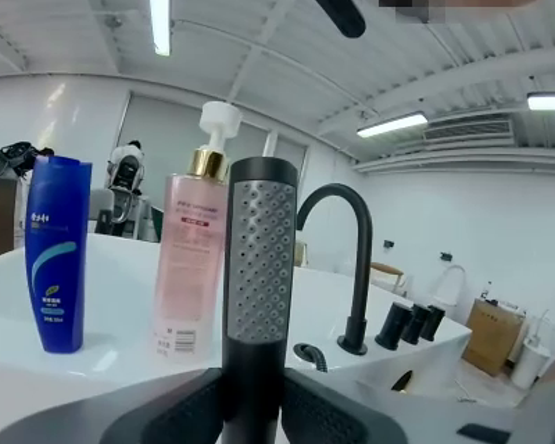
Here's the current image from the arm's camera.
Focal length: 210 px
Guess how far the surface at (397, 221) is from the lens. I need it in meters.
3.942 m
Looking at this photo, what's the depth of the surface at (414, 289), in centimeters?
324.2 cm
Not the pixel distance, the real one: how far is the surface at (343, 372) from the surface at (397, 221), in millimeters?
4322 mm
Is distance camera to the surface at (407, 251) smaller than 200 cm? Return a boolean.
False
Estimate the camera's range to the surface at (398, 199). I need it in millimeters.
4041 mm
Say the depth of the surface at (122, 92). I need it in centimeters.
289.9 cm
